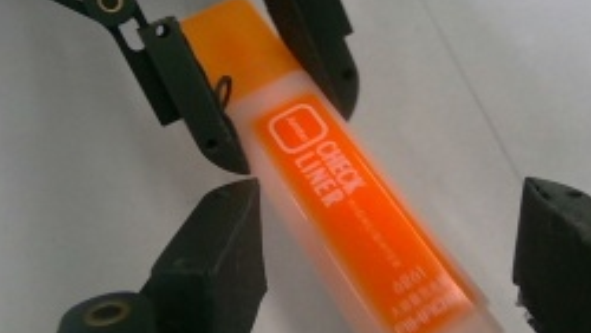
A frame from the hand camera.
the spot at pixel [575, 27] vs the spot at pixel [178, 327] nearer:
The spot at pixel [178, 327]
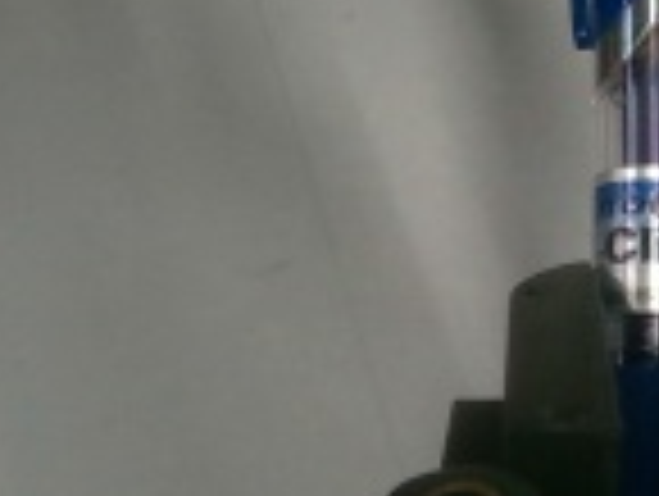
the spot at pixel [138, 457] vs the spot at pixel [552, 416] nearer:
The spot at pixel [552, 416]
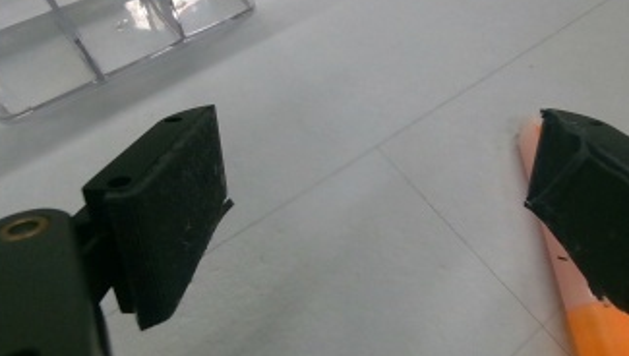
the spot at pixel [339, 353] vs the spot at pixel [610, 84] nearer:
The spot at pixel [339, 353]
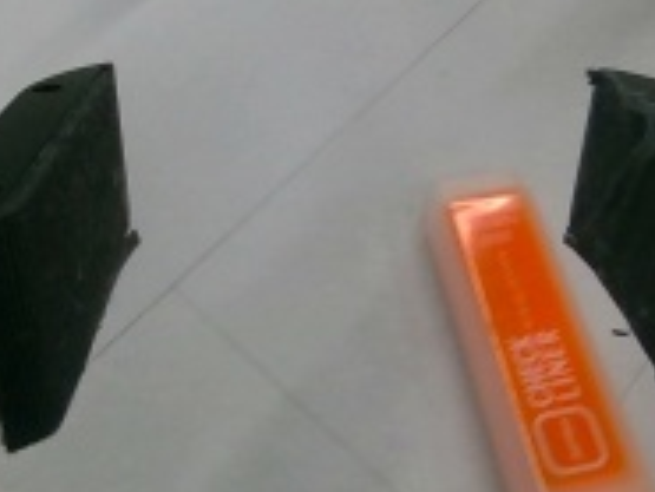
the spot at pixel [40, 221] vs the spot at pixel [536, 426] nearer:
The spot at pixel [40, 221]
